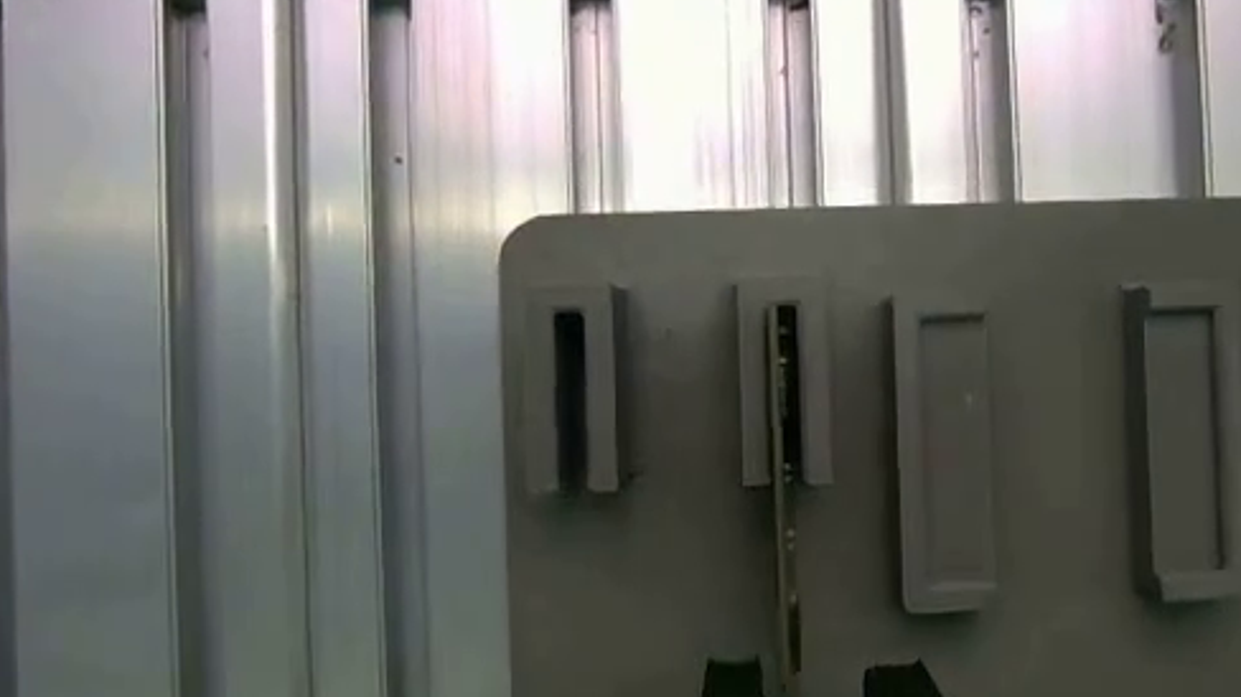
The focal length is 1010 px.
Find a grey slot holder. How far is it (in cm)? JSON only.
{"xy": [1181, 329], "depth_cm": 18.6}
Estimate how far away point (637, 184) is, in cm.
20.0
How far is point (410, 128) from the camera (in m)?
0.200
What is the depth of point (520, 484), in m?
0.192
